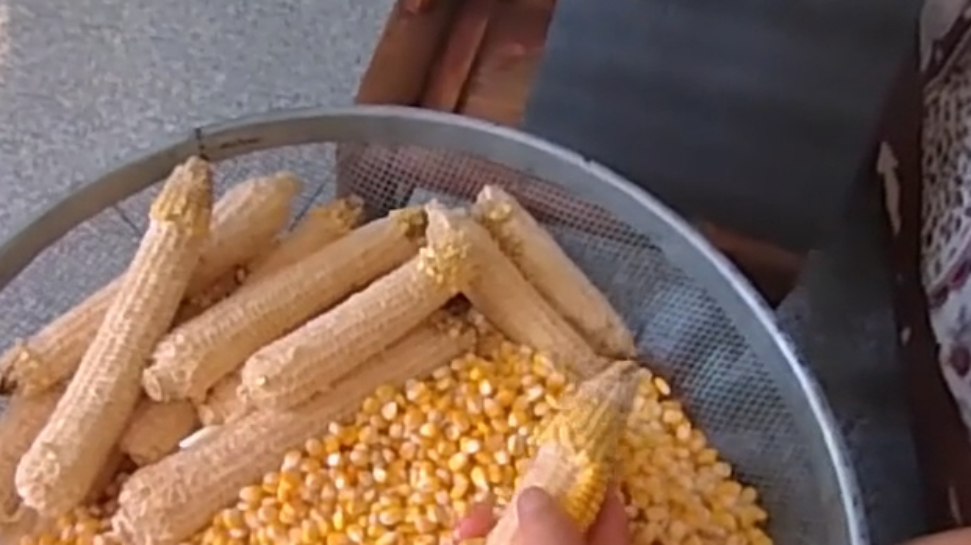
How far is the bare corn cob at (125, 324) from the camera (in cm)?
51.5
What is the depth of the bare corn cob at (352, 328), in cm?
51.8
